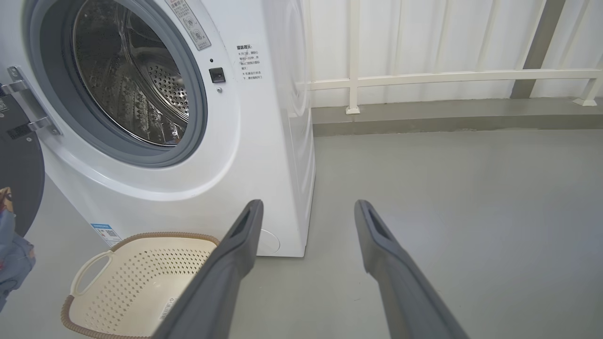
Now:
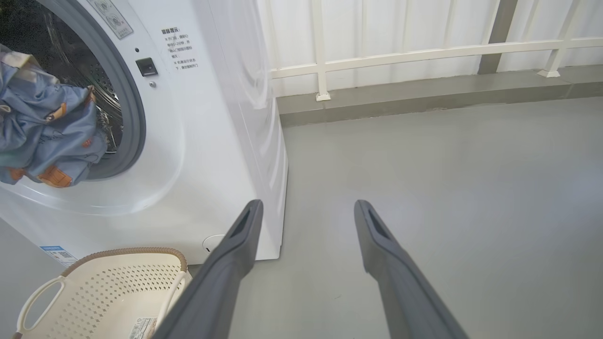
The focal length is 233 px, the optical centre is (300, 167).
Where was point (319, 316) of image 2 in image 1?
[340, 315]
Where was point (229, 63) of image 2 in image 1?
[283, 76]
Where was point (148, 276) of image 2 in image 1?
[183, 260]
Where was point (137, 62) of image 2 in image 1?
[210, 70]
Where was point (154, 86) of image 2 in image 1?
[220, 91]
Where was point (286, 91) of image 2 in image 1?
[316, 103]
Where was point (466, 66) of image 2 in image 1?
[499, 90]
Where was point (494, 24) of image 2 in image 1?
[529, 51]
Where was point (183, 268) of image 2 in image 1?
hidden
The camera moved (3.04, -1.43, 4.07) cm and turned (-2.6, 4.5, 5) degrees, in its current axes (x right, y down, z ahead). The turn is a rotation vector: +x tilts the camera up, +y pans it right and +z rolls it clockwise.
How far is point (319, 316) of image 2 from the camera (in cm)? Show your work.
Match in image 1: (340, 315)
Lens distortion: small
With the camera's turn undone = (340, 315) rotated by (2.6, -4.5, -5) degrees = (332, 296)
Parallax in y = 296 - 316 = -20 px
Pixels from centre = 296 - 167 = 129 px
Depth = (focal length · move down - pixels from centre · move ahead) / parallax = (233 · (-1.43) - 129 · 4.07) / (-20) = (-333.19 - 525.03) / (-20) = -858.22 / (-20) = 42.9 cm
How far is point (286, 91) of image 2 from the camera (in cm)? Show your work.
Match in image 1: (316, 103)
Lens distortion: small
With the camera's turn undone = (316, 103) rotated by (2.6, -4.5, -5) degrees = (292, 91)
Parallax in x = 292 - 286 = 6 px, too small to triangulate
Depth ≈ 109.8 cm
